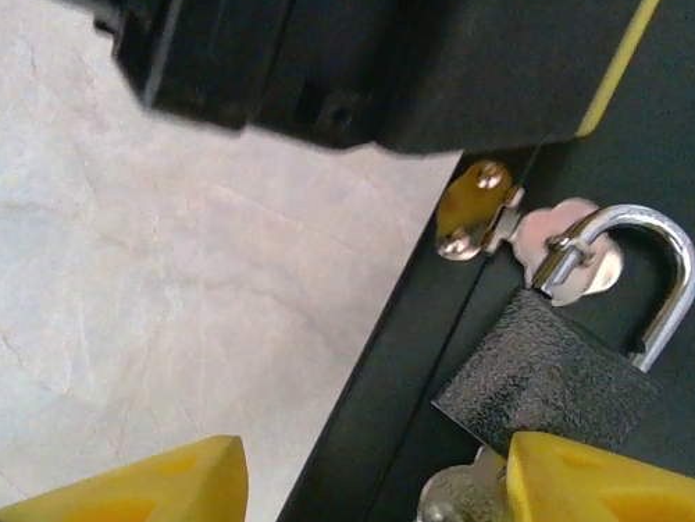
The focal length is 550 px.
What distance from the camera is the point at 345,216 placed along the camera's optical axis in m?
0.312

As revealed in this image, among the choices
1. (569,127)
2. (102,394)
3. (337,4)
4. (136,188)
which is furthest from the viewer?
(136,188)

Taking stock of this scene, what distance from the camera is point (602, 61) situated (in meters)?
0.088

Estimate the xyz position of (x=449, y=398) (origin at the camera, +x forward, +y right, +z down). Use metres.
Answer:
(0.105, 0.020, 0.027)

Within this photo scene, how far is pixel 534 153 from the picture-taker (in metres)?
0.116

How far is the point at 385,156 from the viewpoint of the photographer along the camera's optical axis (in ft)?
1.042

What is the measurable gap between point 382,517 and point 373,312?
0.632ft

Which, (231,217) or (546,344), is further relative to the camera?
(231,217)

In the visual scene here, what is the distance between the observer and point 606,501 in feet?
0.221

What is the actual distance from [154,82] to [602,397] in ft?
0.304

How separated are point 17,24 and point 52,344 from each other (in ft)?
0.765

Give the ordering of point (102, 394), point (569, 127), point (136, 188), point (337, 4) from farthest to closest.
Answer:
point (136, 188), point (102, 394), point (569, 127), point (337, 4)

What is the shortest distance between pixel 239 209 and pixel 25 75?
189mm

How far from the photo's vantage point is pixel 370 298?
298mm

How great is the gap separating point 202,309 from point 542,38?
0.865ft

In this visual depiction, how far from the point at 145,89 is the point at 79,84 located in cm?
35.1

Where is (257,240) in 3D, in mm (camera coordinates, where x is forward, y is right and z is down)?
(317, -51, -12)

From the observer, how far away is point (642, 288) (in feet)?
0.360

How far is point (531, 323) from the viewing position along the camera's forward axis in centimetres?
10.6

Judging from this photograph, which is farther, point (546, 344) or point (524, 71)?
point (546, 344)

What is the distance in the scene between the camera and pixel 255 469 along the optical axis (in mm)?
284

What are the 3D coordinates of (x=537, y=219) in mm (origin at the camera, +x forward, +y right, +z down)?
(111, 39, -9)
